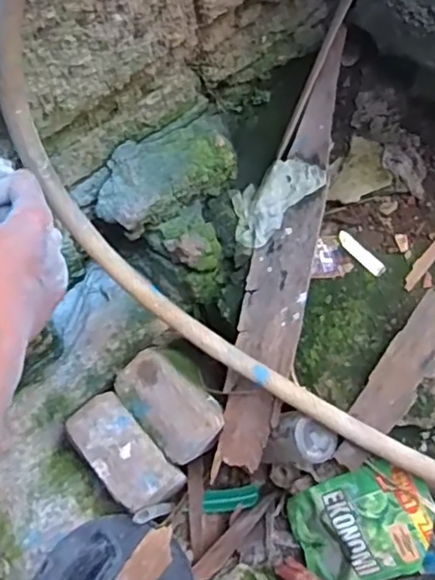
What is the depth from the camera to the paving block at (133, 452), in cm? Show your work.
Edges: (81, 406), (163, 501)
Physical size across the line of sight ≈ 11.9 cm
Apparent size = sqrt((163 - 81)^2 + (501 - 406)^2) = 125 px
Focal length ≈ 610 px
Distance from the camera = focal length * physical size / apparent size = 610 * 11.9 / 125 = 58.1 cm
